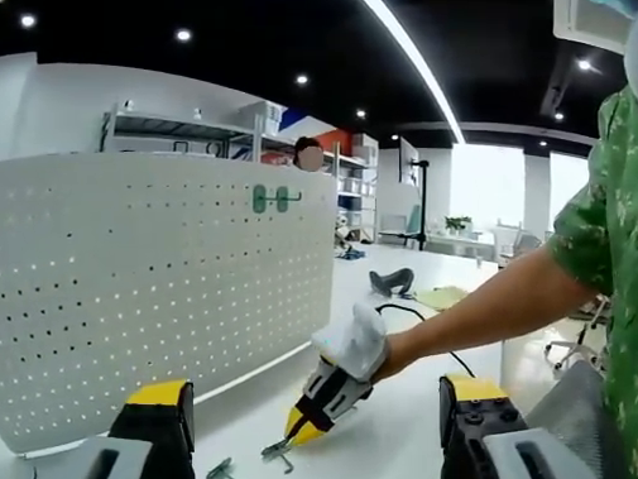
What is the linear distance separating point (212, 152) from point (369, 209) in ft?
10.764

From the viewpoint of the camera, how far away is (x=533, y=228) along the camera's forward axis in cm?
420.5

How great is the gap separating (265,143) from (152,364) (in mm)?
3063

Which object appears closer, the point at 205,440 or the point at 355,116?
the point at 205,440

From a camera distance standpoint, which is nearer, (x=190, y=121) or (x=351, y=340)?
(x=351, y=340)

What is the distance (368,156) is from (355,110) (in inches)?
36.11

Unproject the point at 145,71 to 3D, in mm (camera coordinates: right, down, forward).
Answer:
(-1785, -1815, 1950)

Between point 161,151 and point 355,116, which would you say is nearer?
point 161,151

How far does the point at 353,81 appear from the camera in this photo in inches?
134.42

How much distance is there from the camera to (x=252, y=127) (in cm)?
281.5

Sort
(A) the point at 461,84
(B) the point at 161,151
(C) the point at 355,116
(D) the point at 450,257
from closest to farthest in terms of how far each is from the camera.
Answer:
1. (D) the point at 450,257
2. (B) the point at 161,151
3. (A) the point at 461,84
4. (C) the point at 355,116

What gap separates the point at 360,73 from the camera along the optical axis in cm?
317.6

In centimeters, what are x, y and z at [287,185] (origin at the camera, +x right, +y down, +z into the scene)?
(-5.5, -9.5, 45.9)

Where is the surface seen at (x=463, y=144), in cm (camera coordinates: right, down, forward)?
(308.2, -207.5, 489.0)

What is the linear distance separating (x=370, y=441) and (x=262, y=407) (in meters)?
0.177

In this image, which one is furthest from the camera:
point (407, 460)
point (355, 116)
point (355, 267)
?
point (355, 116)

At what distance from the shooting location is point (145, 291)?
27.7 cm

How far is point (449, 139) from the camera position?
518.4 cm

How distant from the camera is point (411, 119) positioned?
185.65 inches

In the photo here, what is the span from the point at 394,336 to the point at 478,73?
380.7 cm

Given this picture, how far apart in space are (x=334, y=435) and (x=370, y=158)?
5097mm

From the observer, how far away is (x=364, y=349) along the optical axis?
260 mm

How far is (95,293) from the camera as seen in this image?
221 mm
